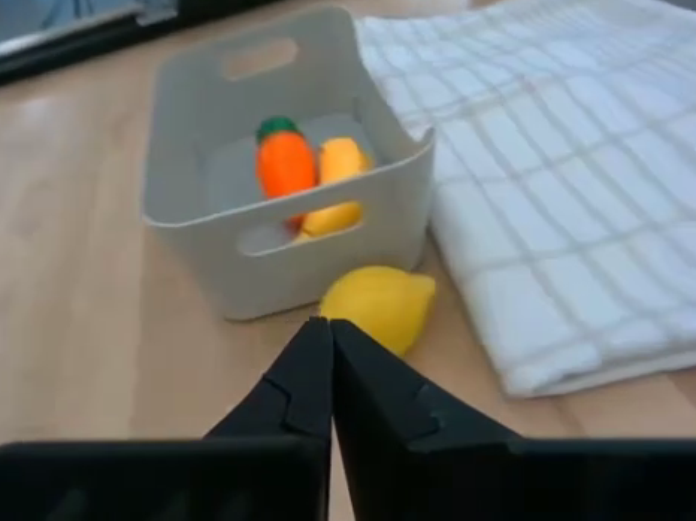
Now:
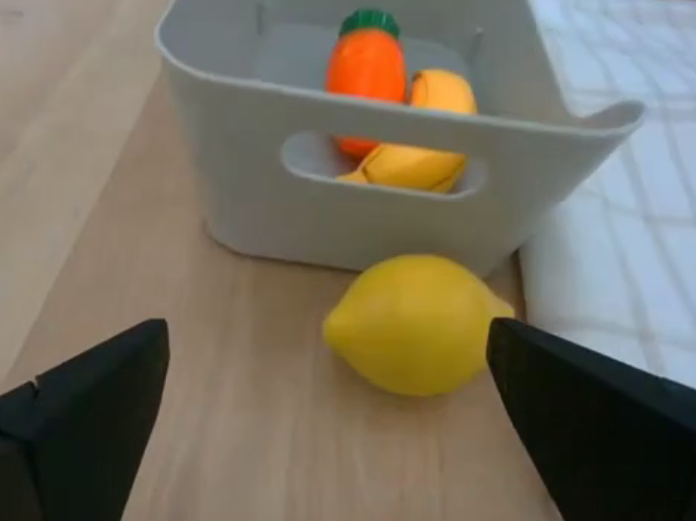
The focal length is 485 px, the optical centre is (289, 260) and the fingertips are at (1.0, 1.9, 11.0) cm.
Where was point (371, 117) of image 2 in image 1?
[284, 205]
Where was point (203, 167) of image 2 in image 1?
[199, 276]
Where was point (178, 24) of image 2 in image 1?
[151, 198]
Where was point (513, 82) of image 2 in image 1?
[383, 127]
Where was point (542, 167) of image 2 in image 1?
[399, 188]
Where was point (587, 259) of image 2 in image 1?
[473, 223]
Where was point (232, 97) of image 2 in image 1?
[198, 231]
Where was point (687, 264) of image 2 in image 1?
[548, 198]
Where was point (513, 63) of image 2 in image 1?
[378, 114]
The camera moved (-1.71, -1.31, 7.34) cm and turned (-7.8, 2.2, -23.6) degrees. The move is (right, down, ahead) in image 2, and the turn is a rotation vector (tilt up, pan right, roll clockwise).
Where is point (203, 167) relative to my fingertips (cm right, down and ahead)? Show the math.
In image 1: (199, 276)
Lens distortion: small
With the camera's turn undone = (199, 276) rotated by (7.8, -2.2, 23.6) degrees = (194, 169)
Disparity in x = 194 - 203 = -9 px, too small to triangulate
Depth ~ 15.1 cm
Right of the camera = (x - centre x) * depth / focal length = (203 - 289) * 15.1 / 485 = -2.7 cm
Down from the camera = (y - centre y) * depth / focal length = (167 - 260) * 15.1 / 485 = -2.9 cm
Offset = (right, down, depth) - fingertips = (-2.7, -2.9, 15.1) - (1.0, 1.9, 11.0) = (-3.7, -4.8, 4.1) cm
Between the fingers? no
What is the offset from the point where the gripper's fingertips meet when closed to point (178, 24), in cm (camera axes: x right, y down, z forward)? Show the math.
In image 1: (151, 198)
Lens distortion: small
With the camera's turn undone = (151, 198) rotated by (7.8, -2.2, 23.6) degrees = (178, 73)
Disparity in y = 73 - 24 = 49 px
Pixels from centre = 73 - 260 = -187 px
Depth = (focal length * move down - pixels from centre * move ahead) / disparity = (485 * (-1.31) - (-187) * 7.34) / 49 = (-635.35 - (-1372.58)) / 49 = 737.23 / 49 = 15.0 cm
Right of the camera = (x - centre x) * depth / focal length = (178 - 289) * 15.0 / 485 = -3.4 cm
Down from the camera = (y - centre y) * depth / focal length = (24 - 260) * 15.0 / 485 = -7.3 cm
Offset = (right, down, depth) - fingertips = (-3.4, -7.3, 15.0) - (1.0, 1.9, 11.0) = (-4.4, -9.2, 4.0) cm
Between the fingers? no
